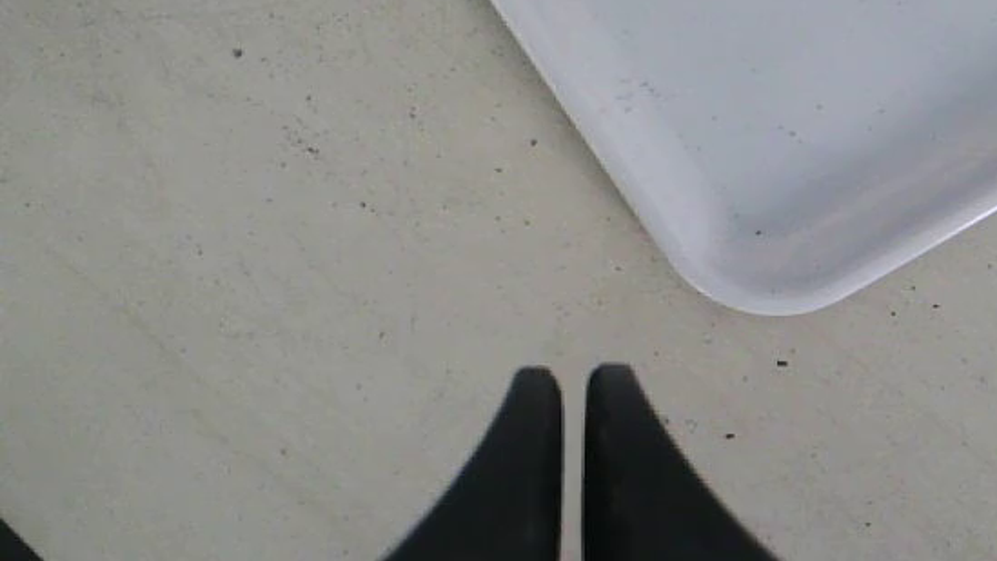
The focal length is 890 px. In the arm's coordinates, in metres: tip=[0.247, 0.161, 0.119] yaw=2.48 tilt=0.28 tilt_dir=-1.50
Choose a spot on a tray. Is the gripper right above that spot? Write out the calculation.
Tray: at (825, 35)
Spot straight below the gripper: (653, 248)
Error right in the image: about 0.041 m
Error up in the image: about 0.057 m
Image right, in the arm's axes = (cos(yaw), sin(yaw)) = (cos(2.48), sin(2.48)) = (-0.789, 0.614)
Image up, in the arm's axes = (-sin(yaw), cos(yaw)) = (-0.614, -0.789)
Move = error right * image right + error up * image up = 0.041 * (-0.789, 0.614) + 0.057 * (-0.614, -0.789) = (-0.067, -0.020) m
Target = tip + move = (0.247, 0.161) + (-0.067, -0.020) = (0.180, 0.141) m
Distance to move = sqrt((-0.067)^2 + (-0.020)^2) = 0.070 m
Lined up (within 0.02 m)? 0.070 >= 0.02, so no
